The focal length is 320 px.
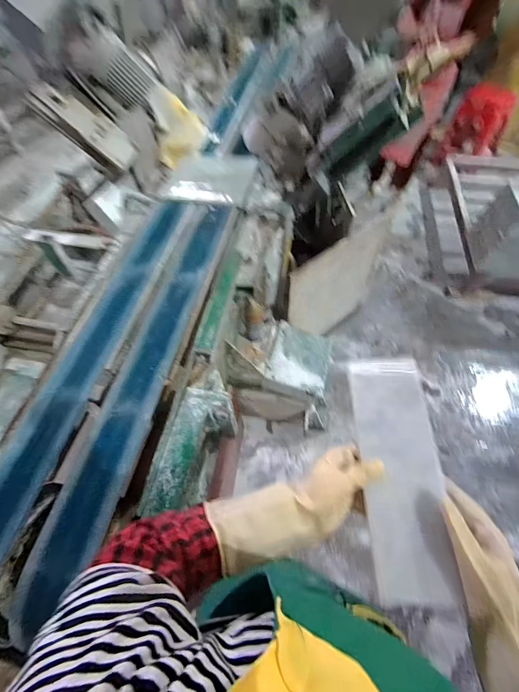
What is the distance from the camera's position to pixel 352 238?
1.179 metres

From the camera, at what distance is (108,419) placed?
663 millimetres

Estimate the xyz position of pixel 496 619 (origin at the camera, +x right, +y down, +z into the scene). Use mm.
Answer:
(238, 276, 322)

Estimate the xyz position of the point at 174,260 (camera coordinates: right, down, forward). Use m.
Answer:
(-0.251, -0.253, 0.943)

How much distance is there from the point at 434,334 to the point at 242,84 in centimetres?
160.7

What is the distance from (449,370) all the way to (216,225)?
1227mm

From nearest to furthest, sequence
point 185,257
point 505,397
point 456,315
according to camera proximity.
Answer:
point 185,257 < point 505,397 < point 456,315

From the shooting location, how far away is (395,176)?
6.649ft

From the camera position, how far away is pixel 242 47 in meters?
1.897

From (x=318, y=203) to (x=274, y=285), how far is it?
0.386 m

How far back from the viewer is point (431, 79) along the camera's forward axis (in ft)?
4.972

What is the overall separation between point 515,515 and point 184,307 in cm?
136.2

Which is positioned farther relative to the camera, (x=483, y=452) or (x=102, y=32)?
(x=483, y=452)

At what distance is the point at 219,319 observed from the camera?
806mm

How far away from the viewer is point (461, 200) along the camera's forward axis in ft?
5.966

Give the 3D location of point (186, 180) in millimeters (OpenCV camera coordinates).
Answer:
(-266, -607, 1176)

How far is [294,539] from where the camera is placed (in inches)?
15.32

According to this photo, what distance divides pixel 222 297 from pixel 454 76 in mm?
1587

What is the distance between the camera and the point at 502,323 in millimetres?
1647

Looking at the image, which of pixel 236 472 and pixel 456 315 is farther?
pixel 456 315

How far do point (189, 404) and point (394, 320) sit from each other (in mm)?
1278

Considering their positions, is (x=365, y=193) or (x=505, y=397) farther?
(x=365, y=193)

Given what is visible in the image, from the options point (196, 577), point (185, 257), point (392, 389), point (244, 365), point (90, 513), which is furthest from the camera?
point (244, 365)
